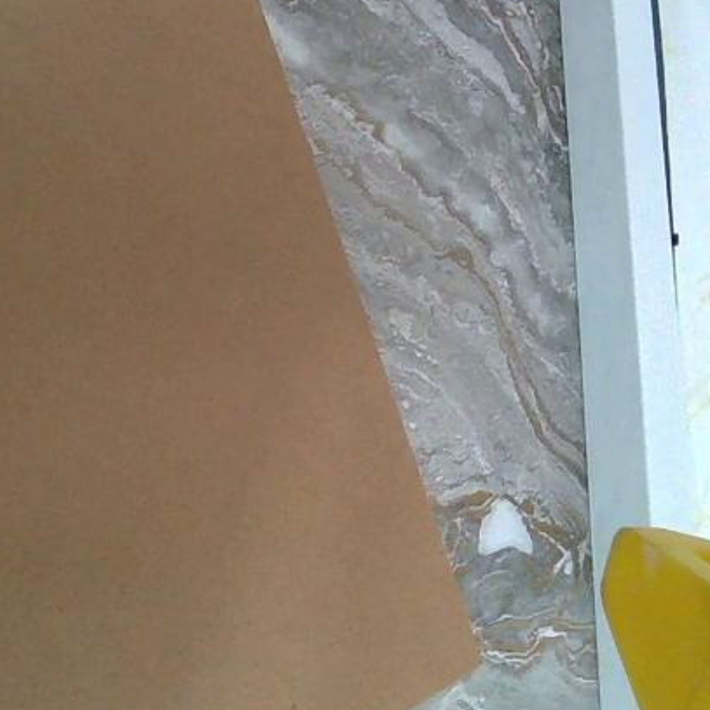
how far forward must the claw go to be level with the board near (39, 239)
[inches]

4.2

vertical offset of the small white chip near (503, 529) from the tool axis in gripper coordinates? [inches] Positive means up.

-3.5

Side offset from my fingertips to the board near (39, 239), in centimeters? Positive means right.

-6.1

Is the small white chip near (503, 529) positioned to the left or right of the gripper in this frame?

right

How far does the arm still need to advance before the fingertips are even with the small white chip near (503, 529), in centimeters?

10.2

